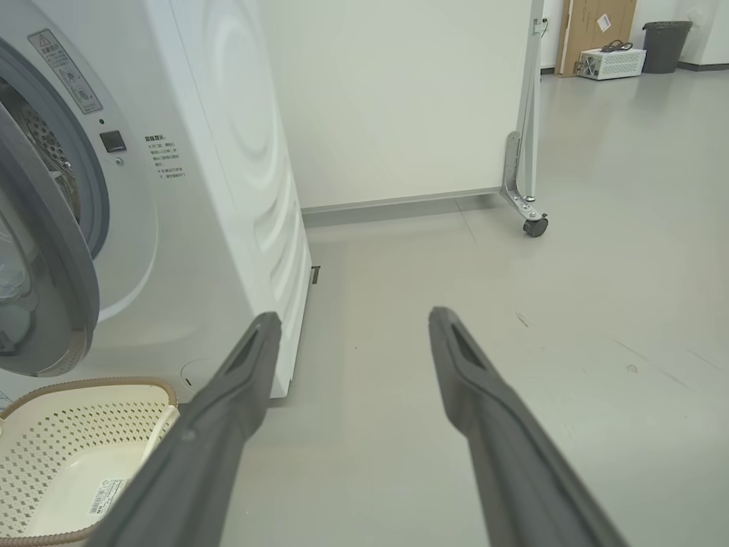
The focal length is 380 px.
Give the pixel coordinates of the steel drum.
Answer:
(41, 140)

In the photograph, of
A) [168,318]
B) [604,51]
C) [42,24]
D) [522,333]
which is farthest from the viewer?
[604,51]

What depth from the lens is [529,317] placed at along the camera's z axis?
0.77m

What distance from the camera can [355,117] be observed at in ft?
3.21

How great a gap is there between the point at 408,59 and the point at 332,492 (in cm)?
92.8

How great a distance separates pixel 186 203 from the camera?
417 millimetres

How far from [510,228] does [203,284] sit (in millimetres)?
856

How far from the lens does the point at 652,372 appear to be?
0.63 meters

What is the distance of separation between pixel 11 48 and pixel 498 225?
3.420 feet

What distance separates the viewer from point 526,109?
1014mm

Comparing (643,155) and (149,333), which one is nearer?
(149,333)

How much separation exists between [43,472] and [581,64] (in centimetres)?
337.2

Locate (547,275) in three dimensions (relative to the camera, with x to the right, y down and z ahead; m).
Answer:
(0.421, 0.004, 0.870)

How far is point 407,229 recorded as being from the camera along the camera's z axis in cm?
111.7

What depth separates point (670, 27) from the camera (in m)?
2.50

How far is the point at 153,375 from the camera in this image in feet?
1.96

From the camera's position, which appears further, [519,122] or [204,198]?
[519,122]

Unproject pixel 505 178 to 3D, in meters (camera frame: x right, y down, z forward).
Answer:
(0.413, -0.280, 1.109)
